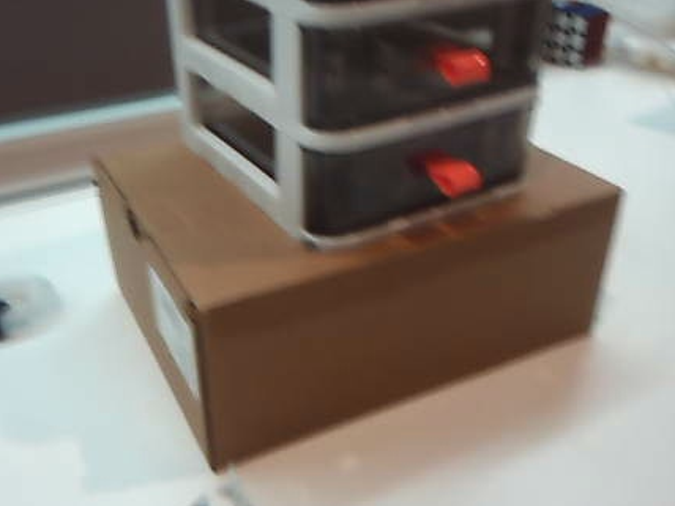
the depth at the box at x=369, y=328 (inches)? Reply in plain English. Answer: Looking through the camera, the box at x=369, y=328 is about 13.2 inches away.
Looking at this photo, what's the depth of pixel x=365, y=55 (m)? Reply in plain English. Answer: In camera coordinates, pixel x=365, y=55 has a depth of 0.282 metres.
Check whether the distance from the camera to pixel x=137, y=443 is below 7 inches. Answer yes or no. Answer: No.
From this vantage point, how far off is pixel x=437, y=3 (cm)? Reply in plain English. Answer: The distance from the camera to pixel x=437, y=3 is 27.8 centimetres.
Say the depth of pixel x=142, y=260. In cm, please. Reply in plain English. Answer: The camera sees pixel x=142, y=260 at a depth of 35.3 centimetres.
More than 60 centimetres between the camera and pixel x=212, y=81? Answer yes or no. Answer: No.
